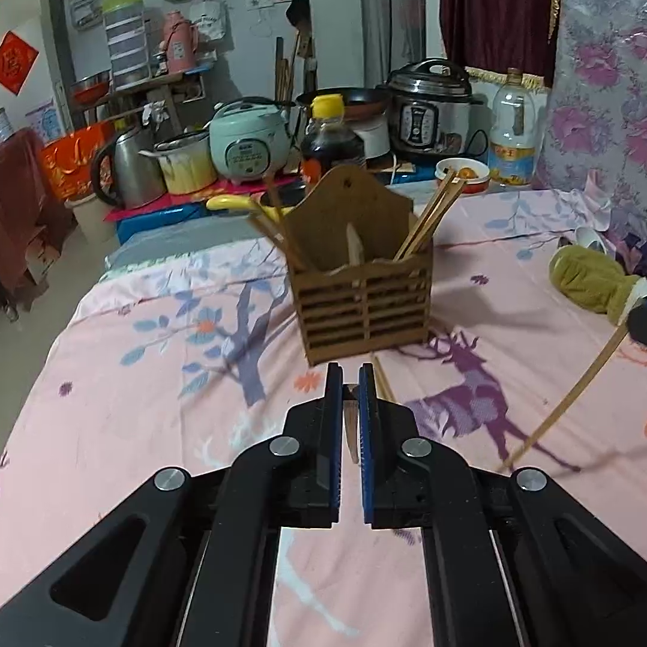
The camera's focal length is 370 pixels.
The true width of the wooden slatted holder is 14 centimetres.
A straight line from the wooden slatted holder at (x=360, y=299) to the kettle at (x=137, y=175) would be 84 centimetres long.
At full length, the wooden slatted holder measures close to 20 centimetres.
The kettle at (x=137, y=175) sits 87 centimetres from the camera.
